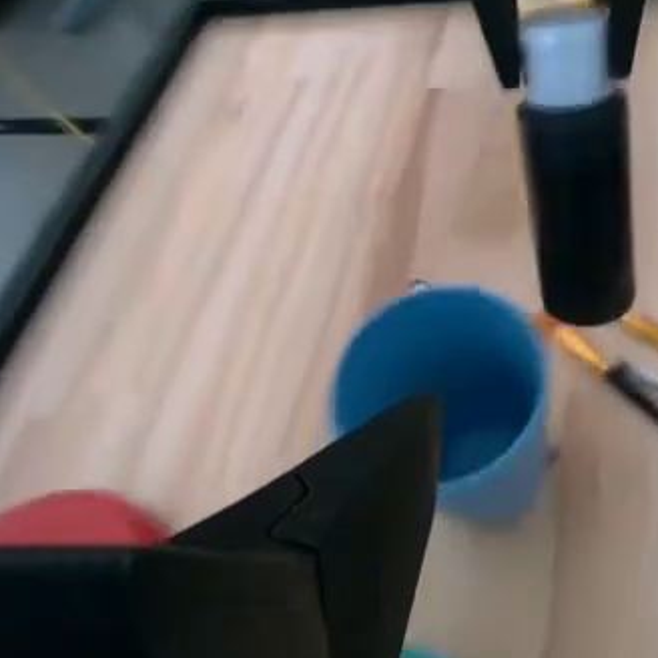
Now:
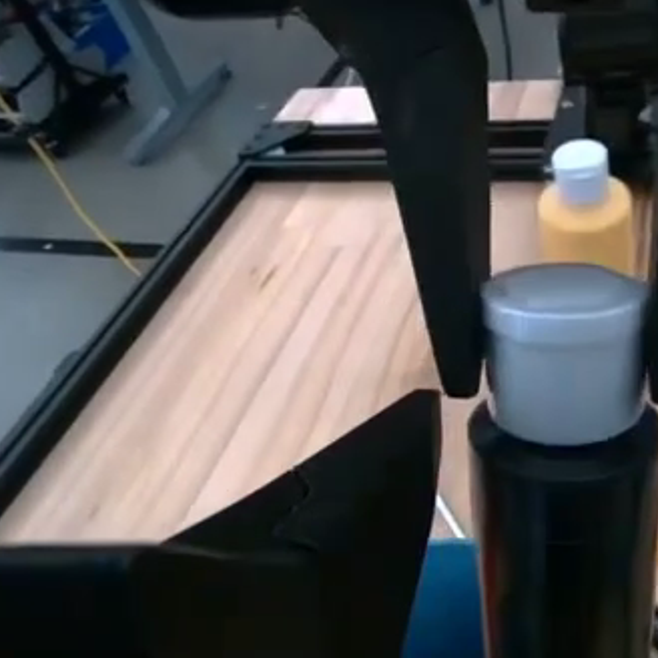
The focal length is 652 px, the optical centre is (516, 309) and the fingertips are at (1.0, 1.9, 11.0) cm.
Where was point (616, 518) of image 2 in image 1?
[605, 142]
